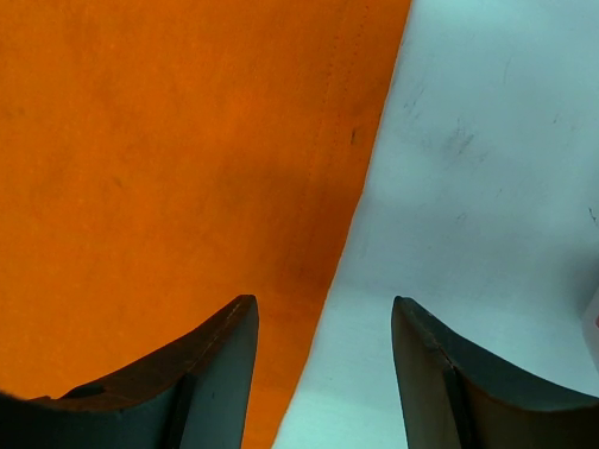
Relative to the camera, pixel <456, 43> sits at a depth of 15.1 cm.
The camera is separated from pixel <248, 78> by 15.2 cm.
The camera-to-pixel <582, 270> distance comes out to 18.5 cm.
